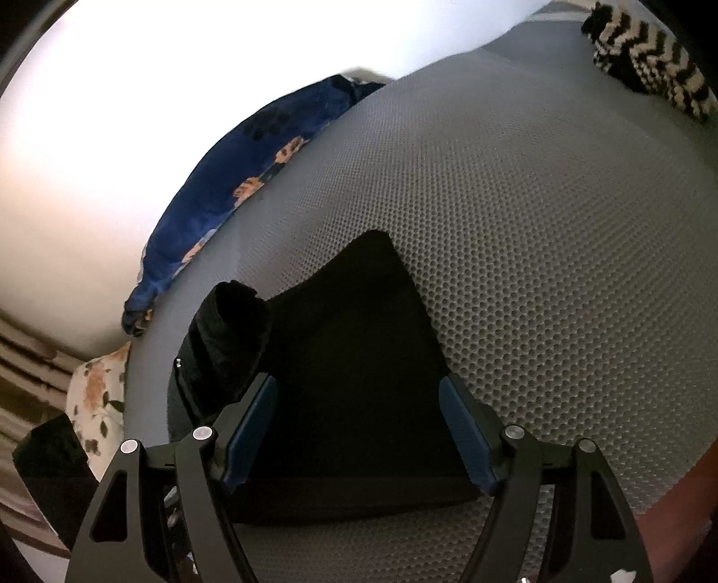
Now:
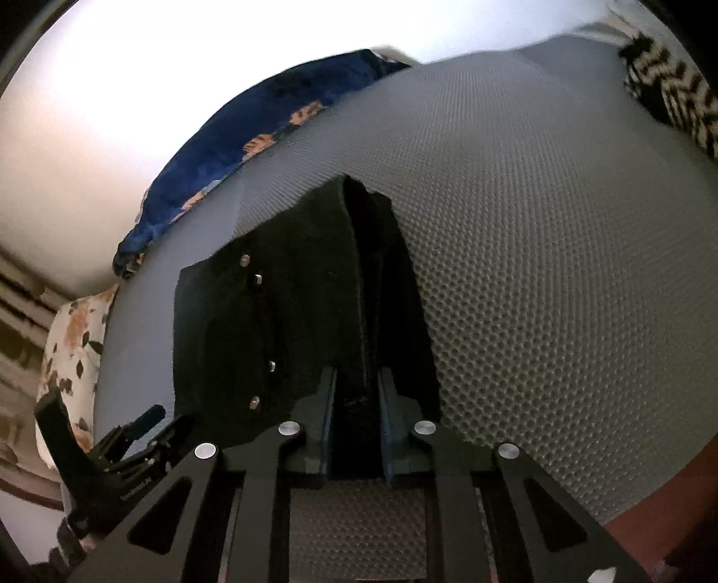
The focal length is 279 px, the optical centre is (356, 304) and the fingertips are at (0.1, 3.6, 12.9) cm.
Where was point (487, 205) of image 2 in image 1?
[481, 218]
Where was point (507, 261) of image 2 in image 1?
[509, 276]
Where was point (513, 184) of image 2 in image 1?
[502, 189]
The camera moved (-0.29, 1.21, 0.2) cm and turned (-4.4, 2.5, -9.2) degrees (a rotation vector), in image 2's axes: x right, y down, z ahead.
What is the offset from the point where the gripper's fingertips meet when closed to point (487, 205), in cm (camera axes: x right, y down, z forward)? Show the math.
Same point in image 1: (481, 218)
Lens distortion: too large to triangulate
Depth: about 18.1 cm
Right of the camera: about 9.7 cm
Down from the camera: about -7.4 cm
Offset = (right, down, depth) - fingertips = (9.7, -7.4, 18.1) - (0.1, 3.6, 12.9) = (9.6, -11.0, 5.2) cm
Would closing now pinch that exact spot? no
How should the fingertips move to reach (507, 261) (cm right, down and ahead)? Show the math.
Same point in image 1: (509, 276)
Lens distortion: too large to triangulate
Depth: about 15.8 cm
Right of the camera: about 9.6 cm
Down from the camera: about -2.8 cm
Offset = (right, down, depth) - fingertips = (9.6, -2.8, 15.8) - (0.1, 3.6, 12.9) = (9.5, -6.4, 2.9) cm
Would closing now pinch that exact spot? no
